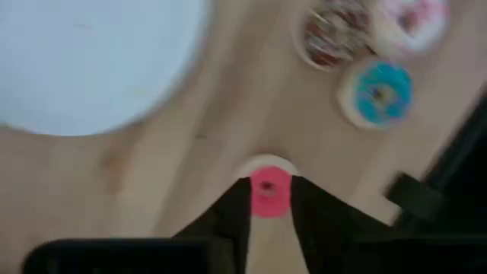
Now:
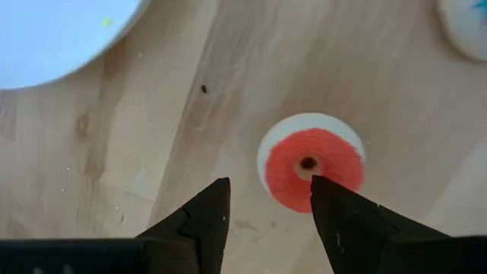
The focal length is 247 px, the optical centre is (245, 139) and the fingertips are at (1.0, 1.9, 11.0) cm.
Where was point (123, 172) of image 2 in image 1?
[136, 192]
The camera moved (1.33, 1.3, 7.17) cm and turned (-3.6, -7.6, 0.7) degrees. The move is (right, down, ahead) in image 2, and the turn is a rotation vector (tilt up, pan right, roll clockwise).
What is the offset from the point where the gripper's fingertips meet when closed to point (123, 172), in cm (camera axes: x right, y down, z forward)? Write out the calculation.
In image 1: (136, 192)
Lens distortion: small
Corrected for the turn = (136, 192) rotated by (3.6, 7.6, -0.7) degrees = (175, 175)
Shift in x = 175 - 123 = 52 px
Pixels from centre = 175 - 245 = -70 px
Depth = (focal length * move right - pixels from centre * move ahead) / shift = (247 * 1.33 - (-70) * 7.17) / 52 = (328.51 - (-501.9)) / 52 = 830.41 / 52 = 16.0 cm
Right of the camera = (x - centre x) * depth / focal length = (123 - 245) * 16.0 / 247 = -7.9 cm
Down from the camera = (y - centre y) * depth / focal length = (172 - 139) * 16.0 / 247 = 2.1 cm
Offset = (right, down, depth) - fingertips = (-7.9, 2.1, 16.0) - (1.0, 1.9, 11.0) = (-8.9, 0.2, 5.0) cm
Is that point where the fingertips would close? no
